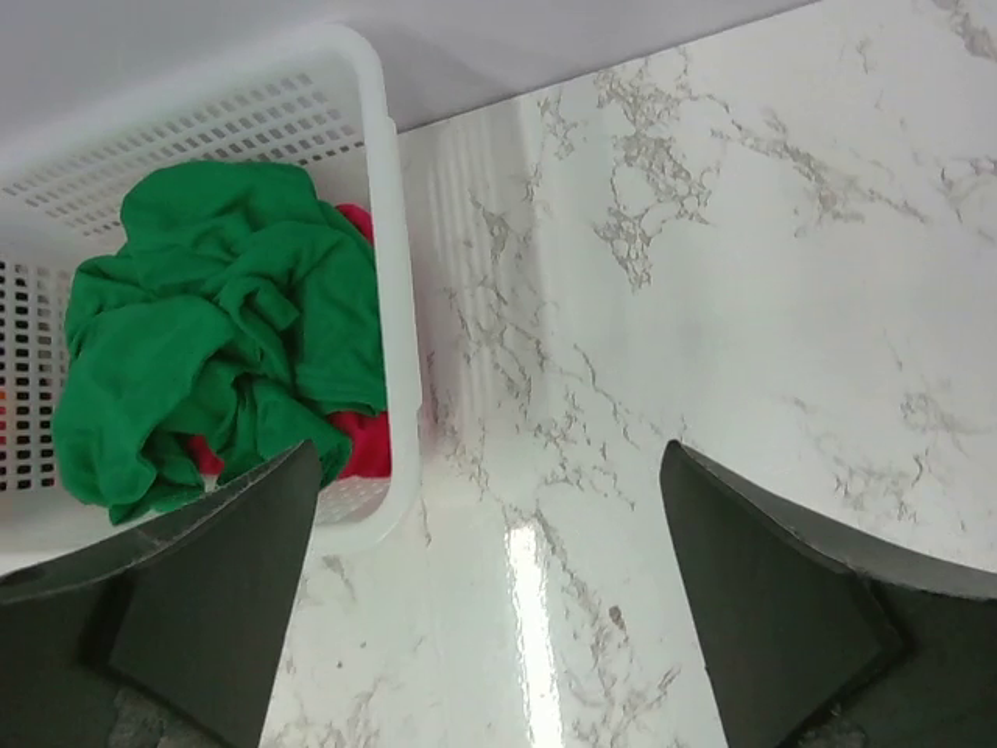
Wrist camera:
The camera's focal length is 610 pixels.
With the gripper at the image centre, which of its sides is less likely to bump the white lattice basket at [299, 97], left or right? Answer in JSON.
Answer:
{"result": "right"}
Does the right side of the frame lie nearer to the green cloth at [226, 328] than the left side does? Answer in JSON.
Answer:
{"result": "no"}
